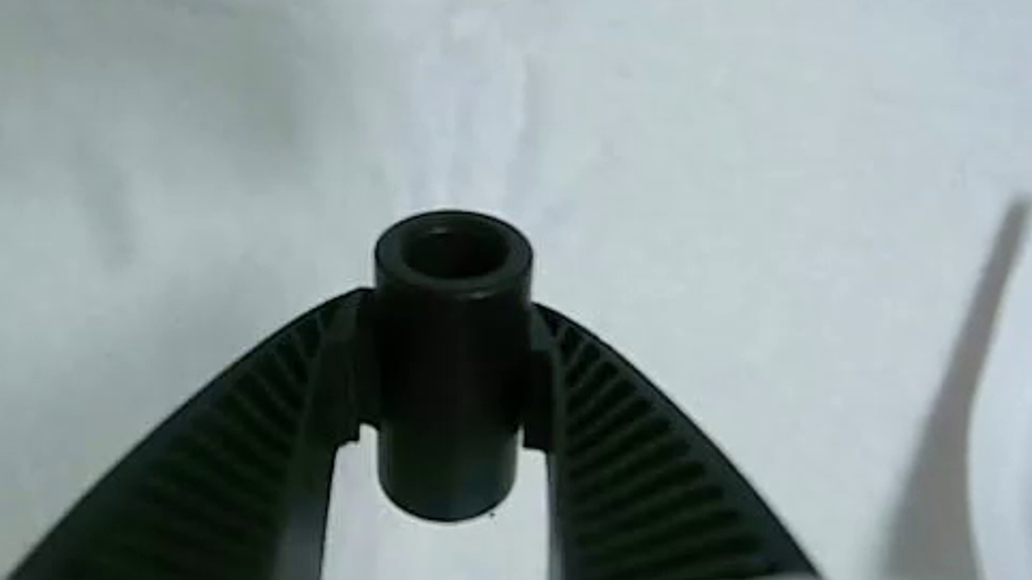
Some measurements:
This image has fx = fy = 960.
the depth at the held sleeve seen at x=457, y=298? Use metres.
The depth is 0.118 metres.

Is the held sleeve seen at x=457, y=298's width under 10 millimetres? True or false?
False.

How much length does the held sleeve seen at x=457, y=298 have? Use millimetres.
It's about 43 millimetres long.

